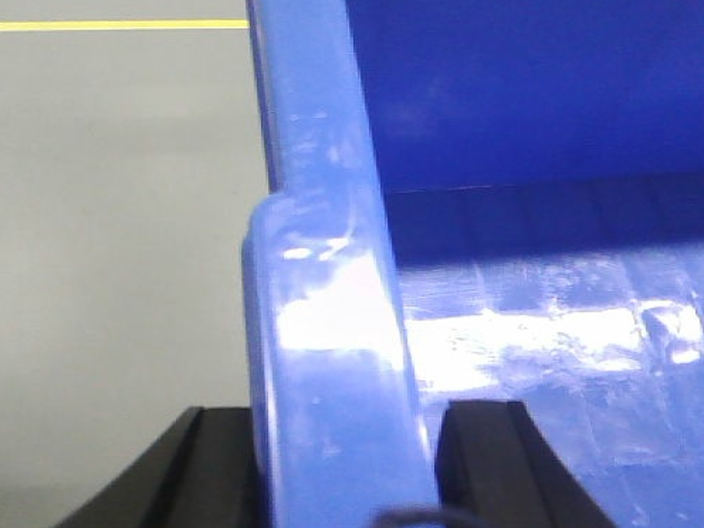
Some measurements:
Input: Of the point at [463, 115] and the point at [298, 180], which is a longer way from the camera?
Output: The point at [463, 115] is further.
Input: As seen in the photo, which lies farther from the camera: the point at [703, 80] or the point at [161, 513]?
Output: The point at [703, 80] is further.
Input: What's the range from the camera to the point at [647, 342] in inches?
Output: 11.8 inches.
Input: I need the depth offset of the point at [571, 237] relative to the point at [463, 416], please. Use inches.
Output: 7.5 inches farther.
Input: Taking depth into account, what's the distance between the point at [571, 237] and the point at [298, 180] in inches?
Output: They're about 8.8 inches apart.
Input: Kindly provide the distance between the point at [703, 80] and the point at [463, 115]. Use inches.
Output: Around 4.1 inches.
